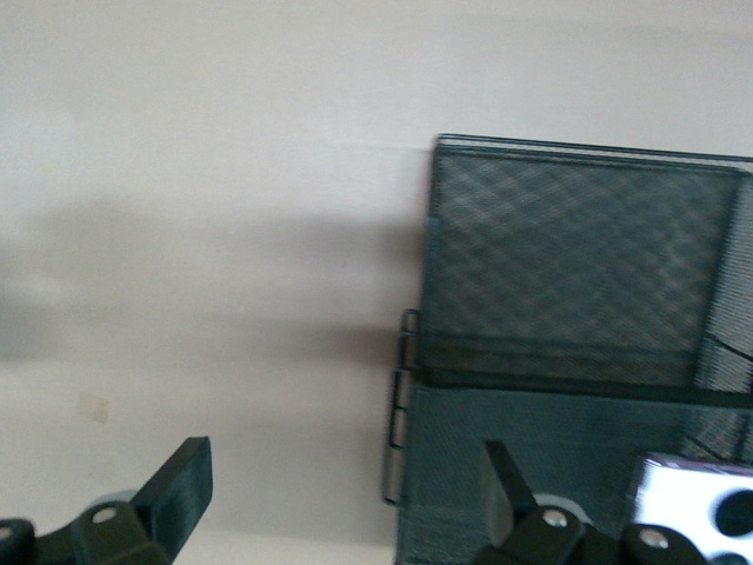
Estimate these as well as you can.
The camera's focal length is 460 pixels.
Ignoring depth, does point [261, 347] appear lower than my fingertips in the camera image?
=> No
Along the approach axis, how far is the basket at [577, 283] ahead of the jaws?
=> Around 21.5 centimetres
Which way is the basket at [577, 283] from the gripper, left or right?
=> Right
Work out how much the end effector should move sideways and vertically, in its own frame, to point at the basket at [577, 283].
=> 17.6 centimetres to the right, 3.6 centimetres up
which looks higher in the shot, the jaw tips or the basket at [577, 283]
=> The basket at [577, 283]
